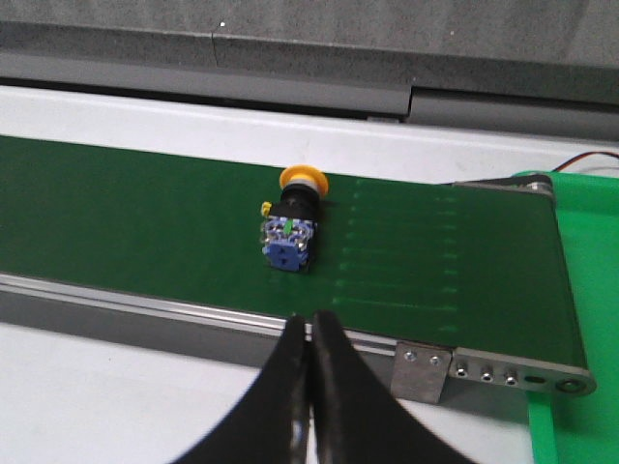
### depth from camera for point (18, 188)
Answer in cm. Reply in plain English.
Point (18, 188) has a depth from the camera of 40.6cm.

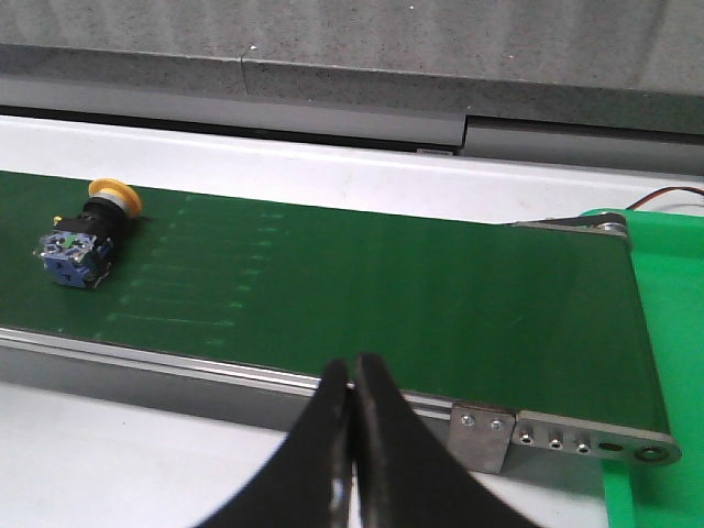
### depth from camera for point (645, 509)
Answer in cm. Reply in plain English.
Point (645, 509) has a depth from the camera of 30.4cm.

